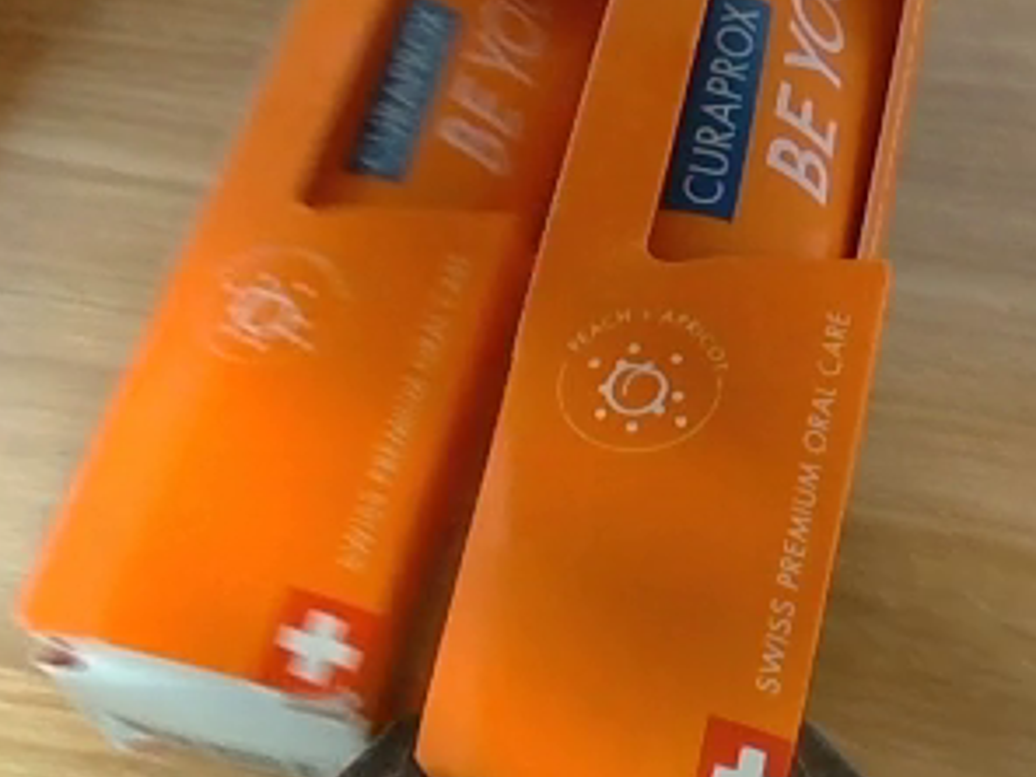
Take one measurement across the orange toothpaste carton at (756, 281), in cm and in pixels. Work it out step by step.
Physical size ≈ 3.5 cm
Opposite edges: (547, 229), (880, 312)
Size in the image = sqrt((880 - 547)^2 + (312 - 229)^2) = 343 px
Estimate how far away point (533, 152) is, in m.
0.17
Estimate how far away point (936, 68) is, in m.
0.22
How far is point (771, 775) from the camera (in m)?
0.12
